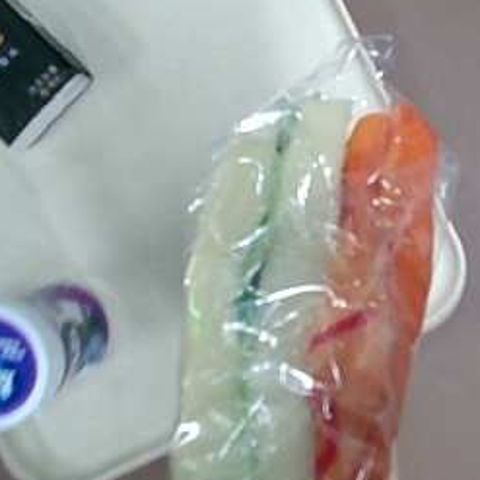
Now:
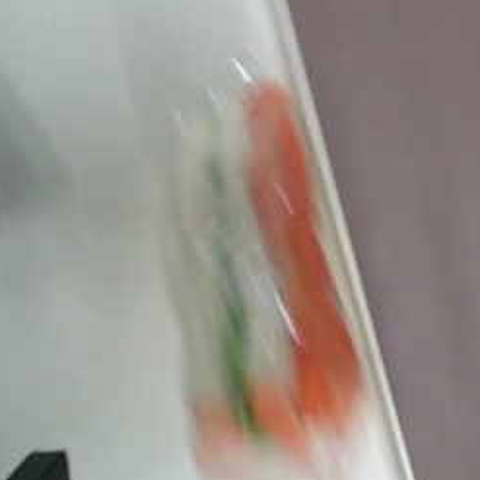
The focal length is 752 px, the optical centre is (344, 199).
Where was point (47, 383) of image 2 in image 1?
[157, 206]
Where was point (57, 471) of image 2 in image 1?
on the gripper
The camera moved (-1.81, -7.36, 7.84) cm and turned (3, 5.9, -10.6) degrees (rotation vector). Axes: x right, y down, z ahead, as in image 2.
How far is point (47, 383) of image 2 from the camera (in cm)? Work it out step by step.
In image 1: (157, 206)
Lens distortion: small
With the camera's turn undone = (157, 206) rotated by (-3, -5.9, 10.6) degrees = (71, 203)
Shift in y = 203 - 383 = -180 px
Pixels from centre = 203 - 199 = 4 px
Depth = (focal length * move down - pixels from centre * move ahead) / shift = (752 * (-7.36) - 4 * 7.84) / (-180) = (-5534.72 - 31.36) / (-180) = -5566.08 / (-180) = 30.9 cm
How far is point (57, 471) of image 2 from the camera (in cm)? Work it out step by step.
In image 1: it moves with the camera, so can't triangulate
Depth by eye: about 13.2 cm
